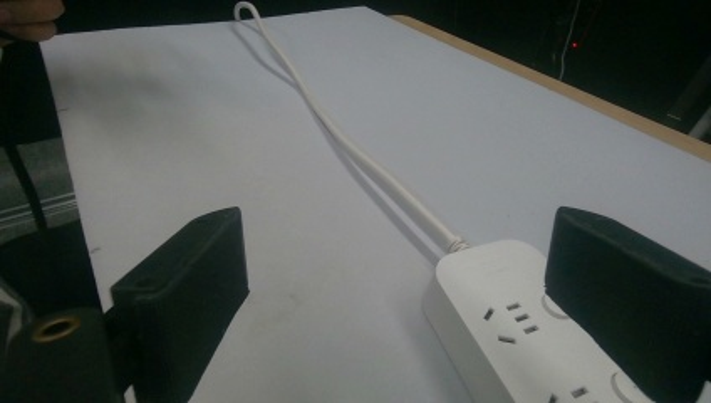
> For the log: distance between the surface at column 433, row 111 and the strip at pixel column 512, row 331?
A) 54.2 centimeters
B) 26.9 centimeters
B) 26.9 centimeters
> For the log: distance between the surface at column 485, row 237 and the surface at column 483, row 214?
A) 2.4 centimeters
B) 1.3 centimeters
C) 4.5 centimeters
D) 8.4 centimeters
A) 2.4 centimeters
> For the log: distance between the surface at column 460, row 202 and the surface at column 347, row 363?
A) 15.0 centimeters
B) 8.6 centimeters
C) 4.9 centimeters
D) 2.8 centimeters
A) 15.0 centimeters
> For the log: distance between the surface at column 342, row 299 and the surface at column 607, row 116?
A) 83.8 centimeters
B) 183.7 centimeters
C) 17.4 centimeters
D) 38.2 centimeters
D) 38.2 centimeters
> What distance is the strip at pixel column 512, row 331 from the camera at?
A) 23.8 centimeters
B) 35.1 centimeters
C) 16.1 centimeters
C) 16.1 centimeters
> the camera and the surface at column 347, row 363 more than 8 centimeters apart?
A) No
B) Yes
B) Yes
